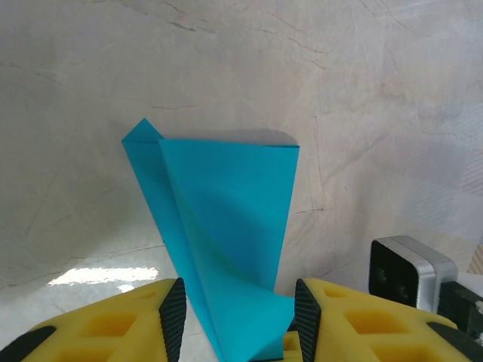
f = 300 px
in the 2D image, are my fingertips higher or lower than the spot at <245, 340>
The fingertips are higher in the 2D image.
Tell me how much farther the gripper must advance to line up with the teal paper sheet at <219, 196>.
Roughly 0.043 m.
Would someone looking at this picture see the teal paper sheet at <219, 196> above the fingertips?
Yes.
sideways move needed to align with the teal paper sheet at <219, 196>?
0.008 m to the left to line up with the teal paper sheet at <219, 196>.
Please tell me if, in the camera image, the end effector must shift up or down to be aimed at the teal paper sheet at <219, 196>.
That's a move up.
